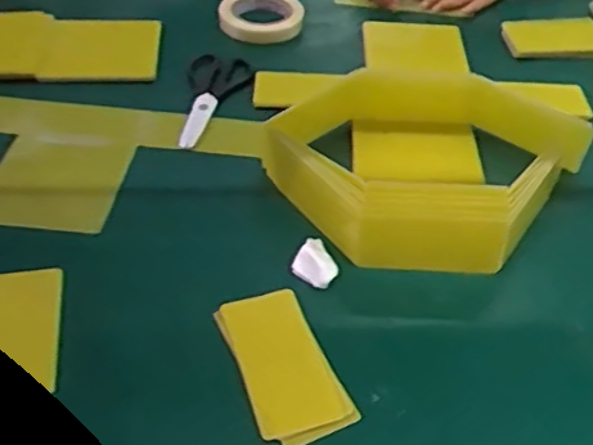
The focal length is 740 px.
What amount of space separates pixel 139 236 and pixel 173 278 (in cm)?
7.1

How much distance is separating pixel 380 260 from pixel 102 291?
0.840ft

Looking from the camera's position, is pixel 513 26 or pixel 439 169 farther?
pixel 513 26

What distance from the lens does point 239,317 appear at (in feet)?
2.113

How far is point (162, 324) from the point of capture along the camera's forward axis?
655 millimetres

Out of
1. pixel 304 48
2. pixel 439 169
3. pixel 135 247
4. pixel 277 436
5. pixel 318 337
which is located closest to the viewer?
pixel 277 436

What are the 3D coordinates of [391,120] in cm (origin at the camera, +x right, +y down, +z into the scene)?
(10.8, -11.6, 83.1)

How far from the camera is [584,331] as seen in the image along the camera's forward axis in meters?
0.663

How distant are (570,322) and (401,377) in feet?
0.587

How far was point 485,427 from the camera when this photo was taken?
23.00 inches

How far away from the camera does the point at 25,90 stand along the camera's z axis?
0.865 m

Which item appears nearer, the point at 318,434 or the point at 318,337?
the point at 318,434

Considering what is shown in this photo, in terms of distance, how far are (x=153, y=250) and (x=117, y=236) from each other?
4.0 centimetres

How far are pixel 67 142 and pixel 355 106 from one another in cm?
32.1

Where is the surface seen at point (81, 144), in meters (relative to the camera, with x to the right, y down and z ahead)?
(-0.236, -0.086, 0.827)

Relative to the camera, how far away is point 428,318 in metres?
0.656

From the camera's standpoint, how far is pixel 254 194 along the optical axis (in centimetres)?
77.0

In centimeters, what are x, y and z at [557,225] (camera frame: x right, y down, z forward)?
(26.8, 0.3, 74.5)

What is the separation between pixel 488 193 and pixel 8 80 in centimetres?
55.9

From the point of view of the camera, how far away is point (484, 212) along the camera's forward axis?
26.04 inches

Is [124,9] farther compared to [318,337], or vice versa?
[124,9]

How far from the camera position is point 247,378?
594 mm

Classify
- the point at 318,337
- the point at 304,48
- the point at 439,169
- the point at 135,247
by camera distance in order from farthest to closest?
the point at 304,48
the point at 439,169
the point at 135,247
the point at 318,337
